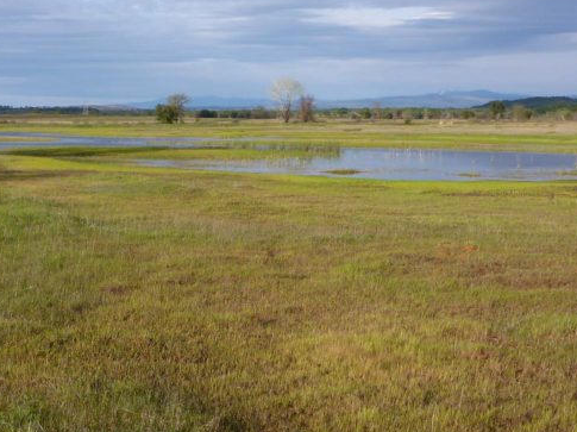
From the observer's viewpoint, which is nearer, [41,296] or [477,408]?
[477,408]

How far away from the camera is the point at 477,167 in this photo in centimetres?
5512

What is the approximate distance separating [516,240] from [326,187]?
17423mm

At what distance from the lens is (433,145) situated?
8003 centimetres

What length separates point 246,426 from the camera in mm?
6492

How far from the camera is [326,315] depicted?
10555 mm

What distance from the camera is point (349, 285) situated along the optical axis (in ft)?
42.1

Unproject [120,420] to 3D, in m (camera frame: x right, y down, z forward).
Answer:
(-1.49, 1.80, 6.19)

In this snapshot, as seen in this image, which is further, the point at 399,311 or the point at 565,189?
the point at 565,189

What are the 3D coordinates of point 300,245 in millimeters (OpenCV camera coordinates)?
(219, 688, 16929)

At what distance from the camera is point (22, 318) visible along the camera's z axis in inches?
368

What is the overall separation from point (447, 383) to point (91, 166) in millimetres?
42096

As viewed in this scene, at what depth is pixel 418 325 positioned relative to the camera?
398 inches

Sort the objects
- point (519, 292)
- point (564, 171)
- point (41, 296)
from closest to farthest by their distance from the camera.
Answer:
point (41, 296) → point (519, 292) → point (564, 171)

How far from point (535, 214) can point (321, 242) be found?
11301mm

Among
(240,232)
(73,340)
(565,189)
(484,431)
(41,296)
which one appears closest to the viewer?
(484,431)

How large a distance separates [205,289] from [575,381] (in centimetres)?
571

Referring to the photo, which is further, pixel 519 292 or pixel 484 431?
pixel 519 292

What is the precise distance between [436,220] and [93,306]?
48.4ft

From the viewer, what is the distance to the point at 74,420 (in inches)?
238

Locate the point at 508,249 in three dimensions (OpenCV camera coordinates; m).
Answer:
(4.96, 0.74, 17.44)

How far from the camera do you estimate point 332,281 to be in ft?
42.9

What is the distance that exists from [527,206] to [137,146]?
53.2 metres
